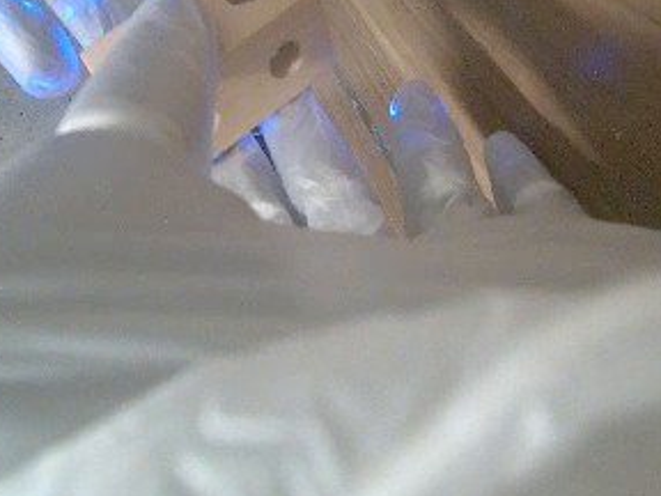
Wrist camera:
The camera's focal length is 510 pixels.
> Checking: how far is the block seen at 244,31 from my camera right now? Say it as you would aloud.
twelve centimetres
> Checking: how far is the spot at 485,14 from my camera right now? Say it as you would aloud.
nineteen centimetres
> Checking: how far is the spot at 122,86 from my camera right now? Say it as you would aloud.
nine centimetres
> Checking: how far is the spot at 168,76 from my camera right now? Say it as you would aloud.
nine centimetres
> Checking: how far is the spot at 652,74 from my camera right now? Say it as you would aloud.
twelve centimetres
